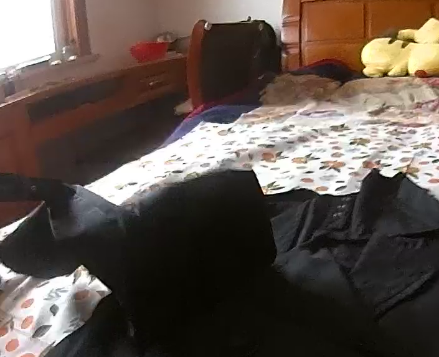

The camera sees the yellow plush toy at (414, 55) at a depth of 140cm.
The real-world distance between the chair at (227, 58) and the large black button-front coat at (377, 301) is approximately 130cm.
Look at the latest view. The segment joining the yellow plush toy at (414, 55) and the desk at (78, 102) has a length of 137cm.
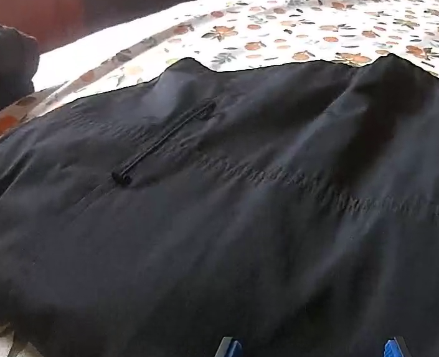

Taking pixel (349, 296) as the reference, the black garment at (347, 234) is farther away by 2cm.
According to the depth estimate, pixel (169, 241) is 16cm from the camera.
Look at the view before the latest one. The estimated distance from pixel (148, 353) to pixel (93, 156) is 134cm.
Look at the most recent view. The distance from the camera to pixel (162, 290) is 14cm.
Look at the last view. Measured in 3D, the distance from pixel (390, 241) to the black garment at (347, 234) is 2cm.
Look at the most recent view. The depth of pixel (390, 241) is 14cm.
